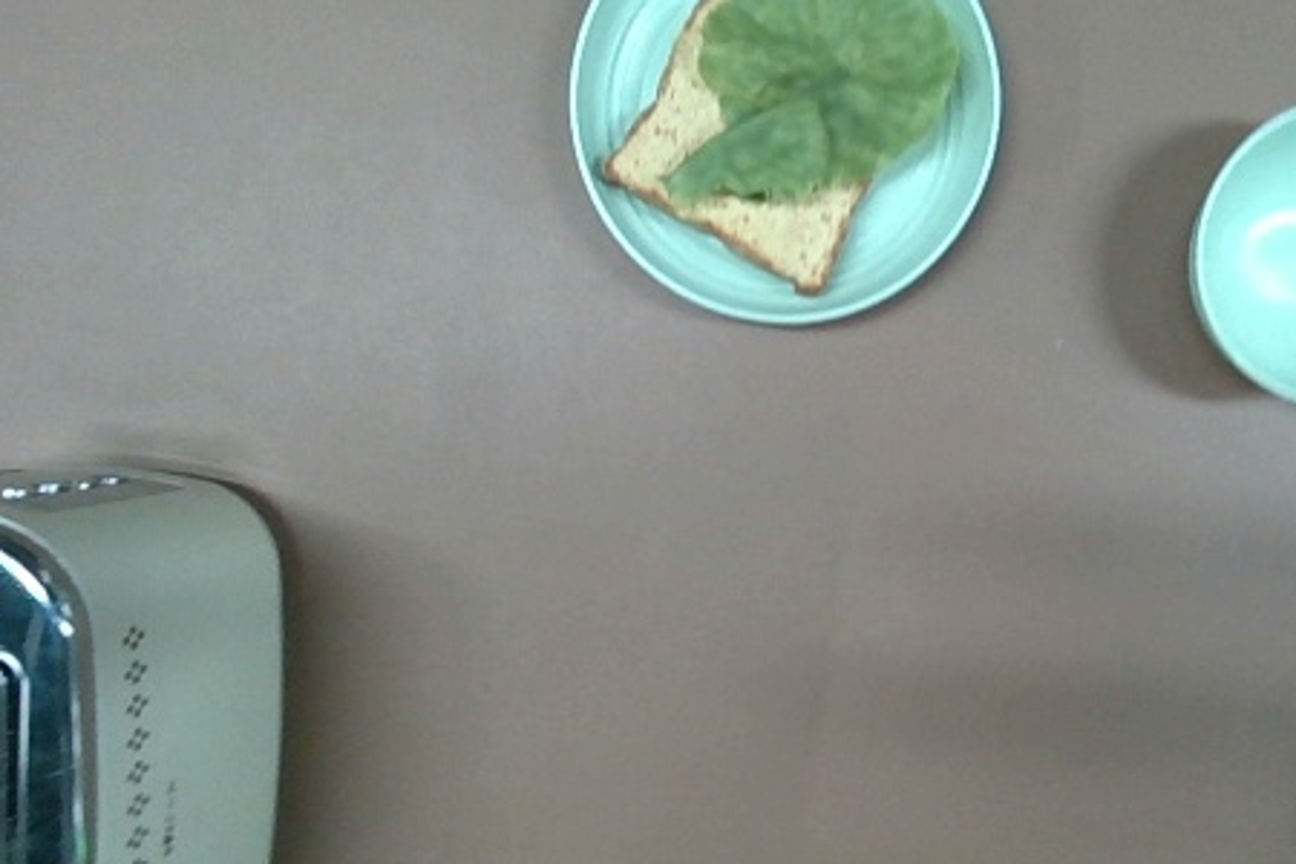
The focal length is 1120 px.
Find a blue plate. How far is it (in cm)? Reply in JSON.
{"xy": [917, 208], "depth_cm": 53.2}
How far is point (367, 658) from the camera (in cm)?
56.6
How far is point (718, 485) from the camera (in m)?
0.56
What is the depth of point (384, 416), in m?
0.55
